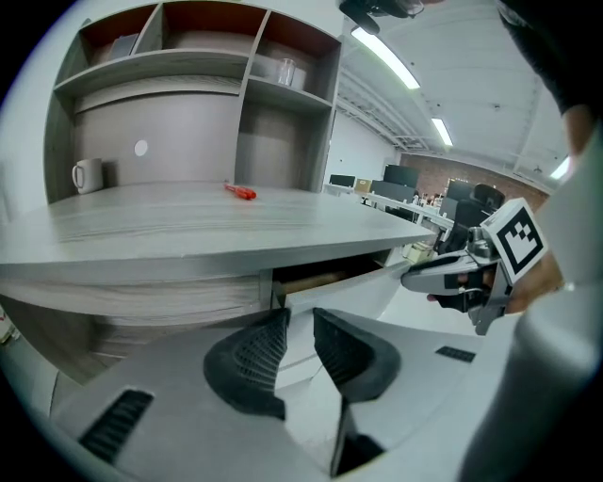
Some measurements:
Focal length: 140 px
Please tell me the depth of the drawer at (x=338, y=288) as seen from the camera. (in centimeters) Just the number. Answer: 12.1
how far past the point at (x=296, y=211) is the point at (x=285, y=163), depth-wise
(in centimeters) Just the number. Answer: 32.2
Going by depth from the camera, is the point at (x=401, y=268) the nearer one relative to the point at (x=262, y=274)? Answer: no
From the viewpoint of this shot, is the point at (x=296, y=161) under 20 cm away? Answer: no
